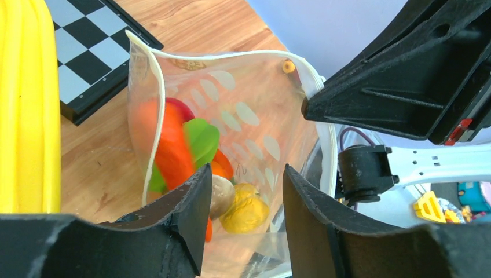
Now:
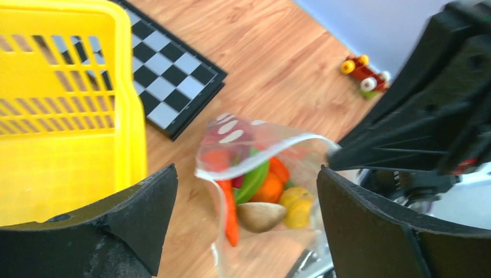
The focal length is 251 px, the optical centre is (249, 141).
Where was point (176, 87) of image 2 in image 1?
[88, 49]
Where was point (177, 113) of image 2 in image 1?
[89, 84]
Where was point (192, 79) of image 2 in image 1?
[114, 42]
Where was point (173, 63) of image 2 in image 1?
[86, 15]
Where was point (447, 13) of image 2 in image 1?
moved
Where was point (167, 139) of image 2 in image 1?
[67, 121]
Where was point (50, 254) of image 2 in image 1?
on the gripper
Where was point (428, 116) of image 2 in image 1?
moved
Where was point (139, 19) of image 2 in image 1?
out of view
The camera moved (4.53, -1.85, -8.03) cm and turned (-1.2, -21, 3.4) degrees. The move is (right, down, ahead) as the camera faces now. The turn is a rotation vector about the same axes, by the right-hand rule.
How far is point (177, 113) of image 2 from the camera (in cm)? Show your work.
Same point in image 1: (89, 84)
Lens distortion: small
Without the rotation = (89, 84) rotated by (1.2, 21, -3.4) degrees = (195, 93)
Shift in y = 93 - 113 = -20 px
Pixels from centre = 93 - 141 = -48 px
Depth = (focal length × move down - pixels from centre × move ahead) / shift = (251 × (-1.85) - (-48) × (-8.03)) / (-20) = (-464.35 - 385.44) / (-20) = -849.79 / (-20) = 42.5 cm
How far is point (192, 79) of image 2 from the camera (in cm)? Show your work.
Same point in image 1: (114, 42)
Lens distortion: small
Without the rotation = (114, 42) rotated by (1.2, 21, -3.4) degrees = (211, 53)
Shift in y = 53 - 79 = -26 px
Pixels from centre = 53 - 141 = -88 px
Depth = (focal length × move down - pixels from centre × move ahead) / shift = (251 × (-1.85) - (-88) × (-8.03)) / (-26) = (-464.35 - 706.64) / (-26) = -1170.99 / (-26) = 45.0 cm
